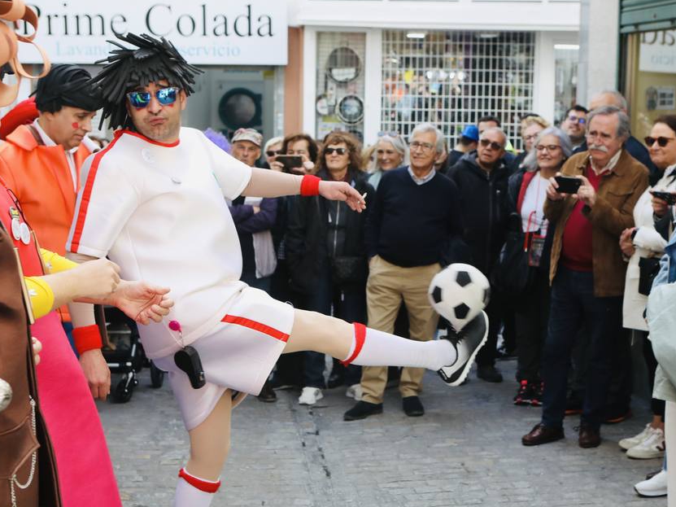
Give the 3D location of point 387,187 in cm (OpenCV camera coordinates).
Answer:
(34, -45, 796)

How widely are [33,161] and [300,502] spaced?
2100 mm

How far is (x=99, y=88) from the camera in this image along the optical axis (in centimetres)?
416

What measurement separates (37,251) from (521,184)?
5.48 metres

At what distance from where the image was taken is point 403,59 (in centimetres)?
1878

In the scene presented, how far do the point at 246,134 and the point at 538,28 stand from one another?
10.9 meters

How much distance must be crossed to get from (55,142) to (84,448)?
8.19 ft

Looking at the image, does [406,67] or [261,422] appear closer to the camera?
[261,422]

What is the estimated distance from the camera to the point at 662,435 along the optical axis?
651 cm

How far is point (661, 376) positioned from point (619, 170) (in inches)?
86.7

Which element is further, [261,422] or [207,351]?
[261,422]

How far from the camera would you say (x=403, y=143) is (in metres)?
8.60

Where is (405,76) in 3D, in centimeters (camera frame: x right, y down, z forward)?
(109, -285, 1873)

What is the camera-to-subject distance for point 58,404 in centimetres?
310

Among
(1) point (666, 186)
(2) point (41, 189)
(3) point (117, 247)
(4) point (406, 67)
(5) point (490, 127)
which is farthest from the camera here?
(4) point (406, 67)

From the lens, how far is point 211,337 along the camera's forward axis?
403 cm

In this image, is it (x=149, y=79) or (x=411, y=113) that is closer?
(x=149, y=79)

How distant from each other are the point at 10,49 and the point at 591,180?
494 cm

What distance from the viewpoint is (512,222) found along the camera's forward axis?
26.7 ft

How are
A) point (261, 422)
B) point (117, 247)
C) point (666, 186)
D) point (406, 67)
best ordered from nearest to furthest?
point (117, 247), point (666, 186), point (261, 422), point (406, 67)

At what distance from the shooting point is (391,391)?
28.0ft

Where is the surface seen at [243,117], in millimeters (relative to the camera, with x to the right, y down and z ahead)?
(-1551, -2234, 19216)

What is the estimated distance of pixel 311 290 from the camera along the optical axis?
827 centimetres
